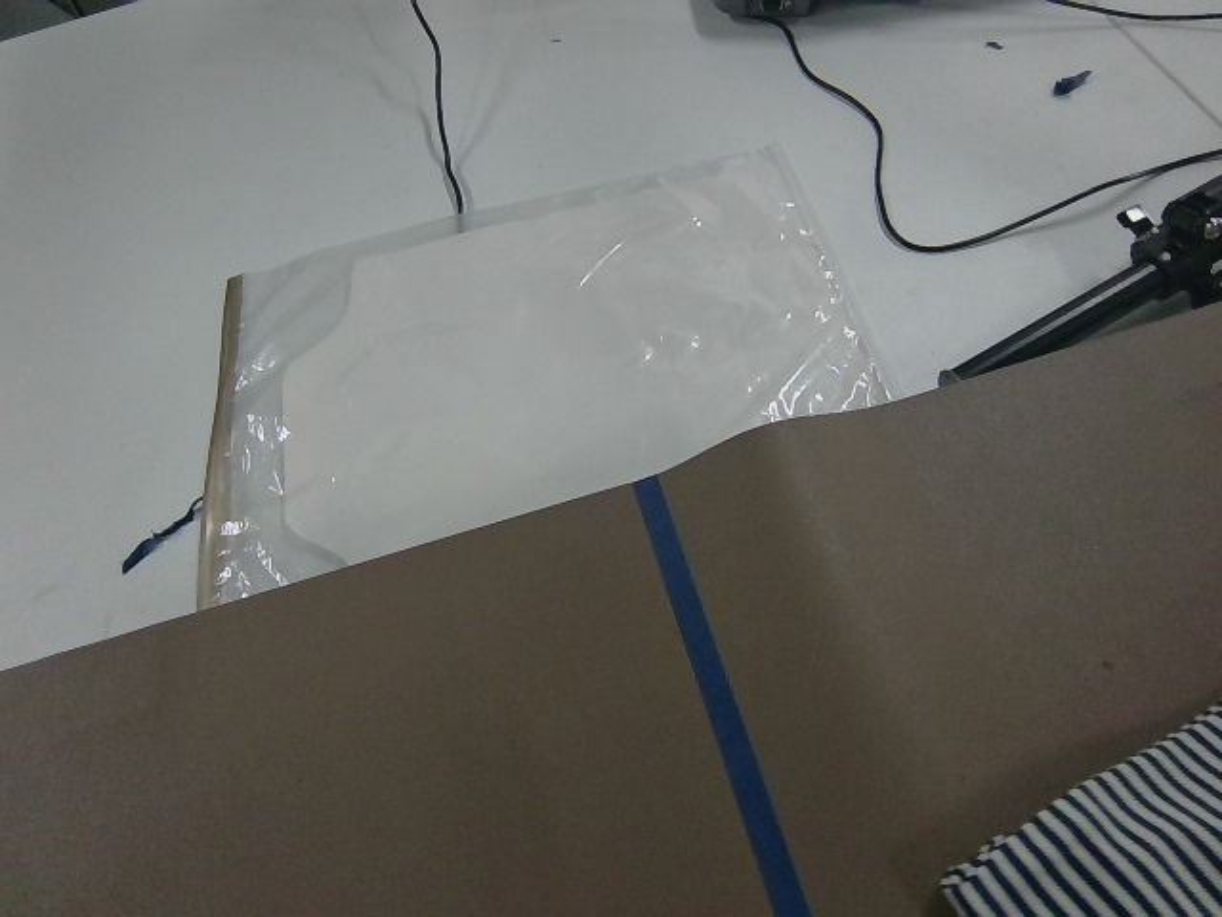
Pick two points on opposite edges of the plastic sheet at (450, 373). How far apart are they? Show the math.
True size ≈ 37.6 cm
Edge pixels: (213, 444), (830, 261)
Size in pixels = √((830 − 213)² + (444 − 261)²) = 644 px
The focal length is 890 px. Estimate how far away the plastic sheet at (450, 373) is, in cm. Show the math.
Distance from the camera = focal length × true size / size in pixels = 890 × 37.6 / 644 = 52.0 cm
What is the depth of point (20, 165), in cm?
68.3
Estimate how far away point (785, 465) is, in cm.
33.2
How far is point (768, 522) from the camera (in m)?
0.323
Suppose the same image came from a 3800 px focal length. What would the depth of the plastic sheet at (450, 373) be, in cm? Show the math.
Distance from the camera = focal length × true size / size in pixels = 3800 × 37.6 / 644 = 221.9 cm
